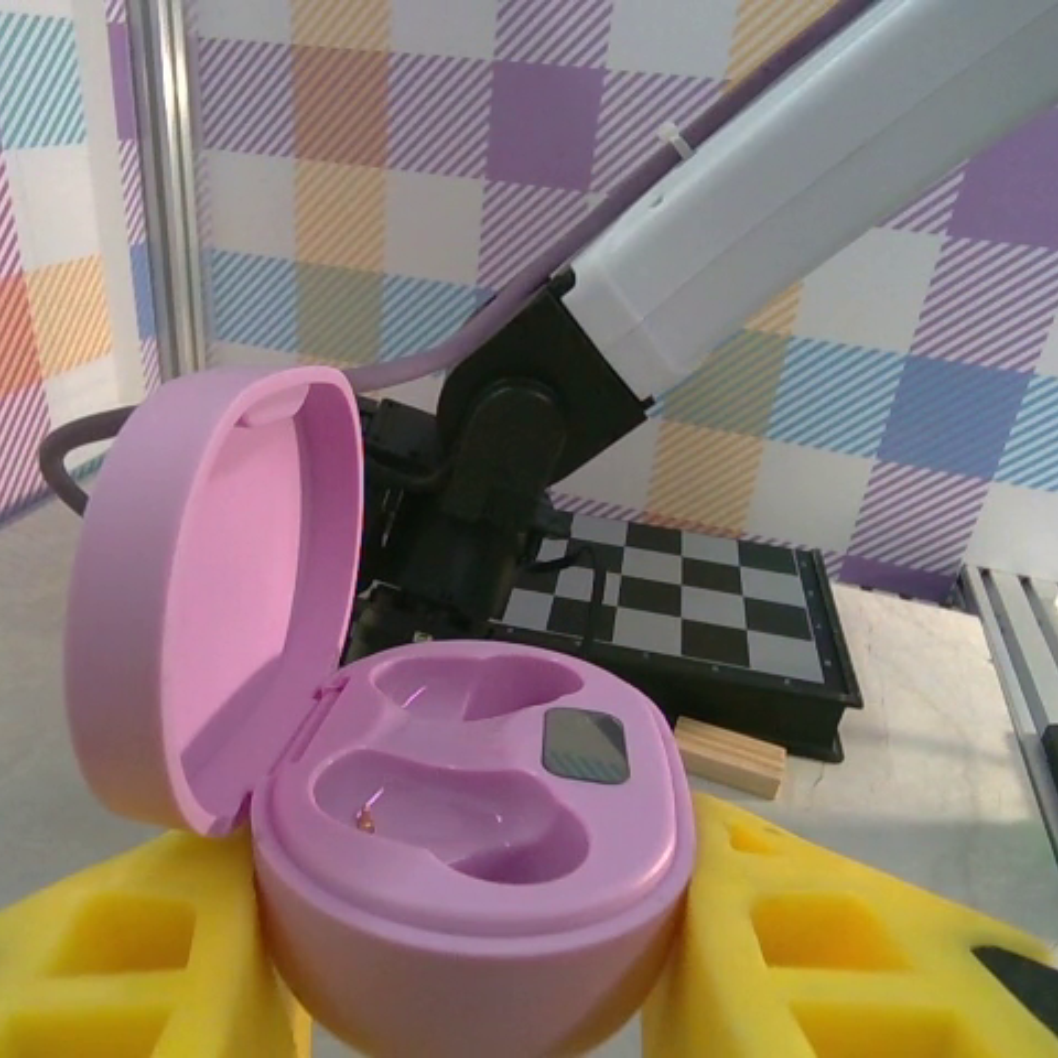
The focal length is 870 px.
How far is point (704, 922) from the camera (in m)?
0.07
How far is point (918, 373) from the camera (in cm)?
66.4
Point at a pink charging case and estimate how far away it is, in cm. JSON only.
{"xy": [470, 849], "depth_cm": 7.4}
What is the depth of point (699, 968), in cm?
6.2
